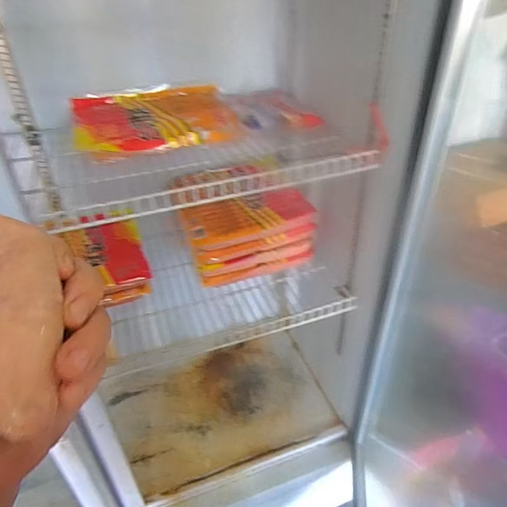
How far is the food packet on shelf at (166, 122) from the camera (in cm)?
80.3
